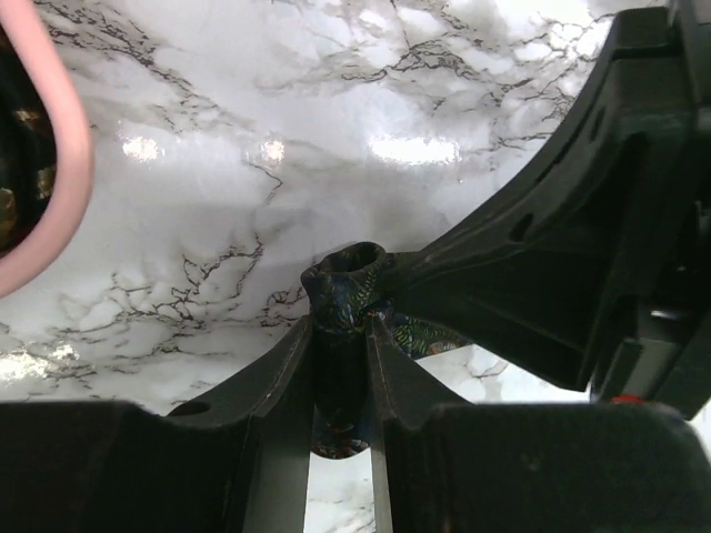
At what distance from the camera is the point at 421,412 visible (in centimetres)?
7.1

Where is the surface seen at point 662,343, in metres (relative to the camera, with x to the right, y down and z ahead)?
(0.069, 0.016, 0.098)

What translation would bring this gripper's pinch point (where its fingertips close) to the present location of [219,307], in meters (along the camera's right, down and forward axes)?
(-0.049, -0.005, 0.025)

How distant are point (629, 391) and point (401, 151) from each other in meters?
0.130

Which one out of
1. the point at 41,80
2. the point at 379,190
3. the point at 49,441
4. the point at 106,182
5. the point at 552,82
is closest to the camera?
the point at 49,441

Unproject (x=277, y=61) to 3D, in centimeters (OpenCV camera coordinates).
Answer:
(-3.1, -8.1, 16.7)

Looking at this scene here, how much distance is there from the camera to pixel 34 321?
0.148m

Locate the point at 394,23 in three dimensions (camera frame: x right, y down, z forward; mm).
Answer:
(16, -106, 185)

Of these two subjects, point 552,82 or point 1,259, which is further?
point 552,82

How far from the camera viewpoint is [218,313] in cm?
17.4

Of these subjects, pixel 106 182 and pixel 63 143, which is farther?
pixel 106 182

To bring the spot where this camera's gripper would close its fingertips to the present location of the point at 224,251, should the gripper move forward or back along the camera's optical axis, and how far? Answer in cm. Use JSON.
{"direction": "forward", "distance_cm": 2.2}

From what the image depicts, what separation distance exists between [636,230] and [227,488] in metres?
0.088

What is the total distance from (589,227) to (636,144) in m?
0.026

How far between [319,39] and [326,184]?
5.7cm

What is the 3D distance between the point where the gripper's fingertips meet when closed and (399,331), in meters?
0.038

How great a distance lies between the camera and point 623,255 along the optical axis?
0.308ft

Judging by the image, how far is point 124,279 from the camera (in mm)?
158

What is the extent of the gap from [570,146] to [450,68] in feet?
0.364

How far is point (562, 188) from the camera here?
96 millimetres

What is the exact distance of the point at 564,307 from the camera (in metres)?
0.131

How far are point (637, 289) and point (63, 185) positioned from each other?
12.1 centimetres

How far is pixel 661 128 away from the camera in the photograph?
0.072 metres

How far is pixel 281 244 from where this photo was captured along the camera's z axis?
0.180m

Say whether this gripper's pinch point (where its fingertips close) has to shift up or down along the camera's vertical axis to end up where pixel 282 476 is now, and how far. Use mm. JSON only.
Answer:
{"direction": "down", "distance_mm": 20}

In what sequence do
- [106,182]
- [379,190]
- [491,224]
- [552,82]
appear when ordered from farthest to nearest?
[552,82]
[379,190]
[106,182]
[491,224]
